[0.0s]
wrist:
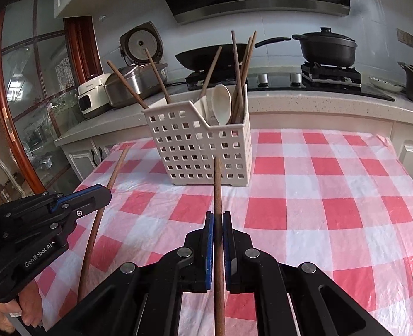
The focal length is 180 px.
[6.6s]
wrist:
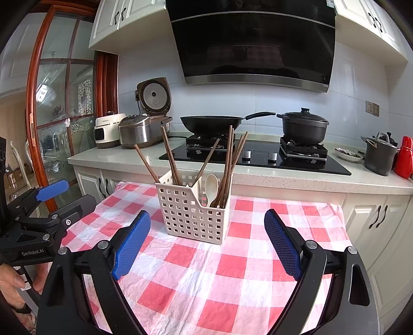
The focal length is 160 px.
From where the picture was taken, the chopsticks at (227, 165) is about 0.33 meters away.
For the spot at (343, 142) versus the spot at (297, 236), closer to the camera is the spot at (297, 236).
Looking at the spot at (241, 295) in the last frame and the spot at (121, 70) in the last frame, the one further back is the spot at (121, 70) in the last frame.
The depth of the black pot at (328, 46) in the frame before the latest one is 0.39 meters.
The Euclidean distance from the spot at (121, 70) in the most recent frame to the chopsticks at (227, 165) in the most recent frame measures 1.41 meters.
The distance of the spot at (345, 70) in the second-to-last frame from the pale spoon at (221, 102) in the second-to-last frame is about 0.55 meters.
